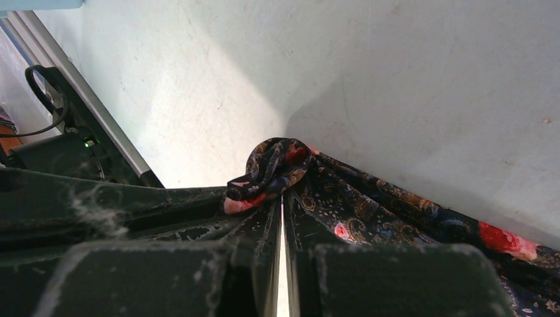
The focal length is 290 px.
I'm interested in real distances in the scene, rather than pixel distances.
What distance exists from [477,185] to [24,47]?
0.451 m

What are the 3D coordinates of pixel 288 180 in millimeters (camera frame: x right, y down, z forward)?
(3, 9, 122)

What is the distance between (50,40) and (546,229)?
39.9 cm

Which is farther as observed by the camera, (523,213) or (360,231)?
(360,231)

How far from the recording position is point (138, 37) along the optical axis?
0.191 metres

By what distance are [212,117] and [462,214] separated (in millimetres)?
139

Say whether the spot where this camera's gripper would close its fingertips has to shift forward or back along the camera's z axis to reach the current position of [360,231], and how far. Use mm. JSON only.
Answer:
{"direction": "back", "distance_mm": 21}

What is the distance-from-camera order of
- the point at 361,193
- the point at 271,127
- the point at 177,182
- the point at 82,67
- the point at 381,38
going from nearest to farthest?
the point at 381,38 < the point at 361,193 < the point at 271,127 < the point at 177,182 < the point at 82,67

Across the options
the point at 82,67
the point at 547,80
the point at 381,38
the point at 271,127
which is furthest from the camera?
the point at 82,67

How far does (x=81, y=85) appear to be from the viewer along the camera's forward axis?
0.891ft

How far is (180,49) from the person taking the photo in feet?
0.560

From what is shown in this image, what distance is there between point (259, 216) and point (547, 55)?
0.100 meters

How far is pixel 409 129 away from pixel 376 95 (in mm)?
18

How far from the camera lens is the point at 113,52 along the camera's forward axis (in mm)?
217

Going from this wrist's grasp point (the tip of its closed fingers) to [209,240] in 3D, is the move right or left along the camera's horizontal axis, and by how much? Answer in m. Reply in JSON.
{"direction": "left", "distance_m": 0.021}

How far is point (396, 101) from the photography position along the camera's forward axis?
0.108m

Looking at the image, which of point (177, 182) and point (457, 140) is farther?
point (177, 182)

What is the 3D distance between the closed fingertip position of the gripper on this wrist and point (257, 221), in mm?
52

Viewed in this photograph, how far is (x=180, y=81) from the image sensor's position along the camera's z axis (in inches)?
7.16

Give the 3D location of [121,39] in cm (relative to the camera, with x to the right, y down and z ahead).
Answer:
(-11.7, -8.7, 20.5)

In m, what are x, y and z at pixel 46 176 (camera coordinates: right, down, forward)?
(-0.057, 0.004, 0.068)

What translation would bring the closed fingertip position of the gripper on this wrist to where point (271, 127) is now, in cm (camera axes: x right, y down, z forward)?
(-0.5, -3.5, 0.1)

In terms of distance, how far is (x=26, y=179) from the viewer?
0.210 feet

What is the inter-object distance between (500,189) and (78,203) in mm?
130

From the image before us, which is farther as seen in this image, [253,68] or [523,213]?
[253,68]

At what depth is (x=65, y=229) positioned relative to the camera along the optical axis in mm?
63

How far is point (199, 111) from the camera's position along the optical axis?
0.182 metres
